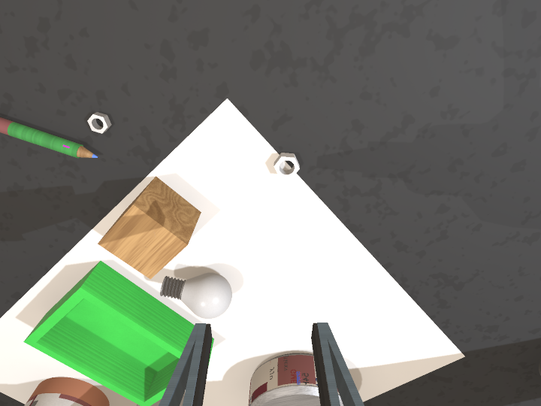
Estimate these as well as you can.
Say how far the nut at (x=286, y=172) is from the can at (x=285, y=382). Answer in cm. I get 16.3 centimetres.
From where this photo was taken, how far away is the nut at (x=286, y=172)? Answer in cm. 19.6 centimetres, roughly.
How far from the camera would you say point (x=293, y=9) is? Answer in cm. Approximately 15.9 centimetres.
Of the two, the cube at (x=152, y=228) and the can at (x=285, y=382), which is closest to the camera? That's the cube.
From where this photo was taken, how far away is the tray at (x=111, y=339)? Answer in cm. 27.2 centimetres or so.
What's the camera's distance to the bulb at (x=200, y=293)? Answer in cm. The bulb at (x=200, y=293) sits about 21.5 centimetres away.
Seen from the camera, which is farther off, point (x=194, y=37) or point (x=530, y=192)? Point (x=530, y=192).
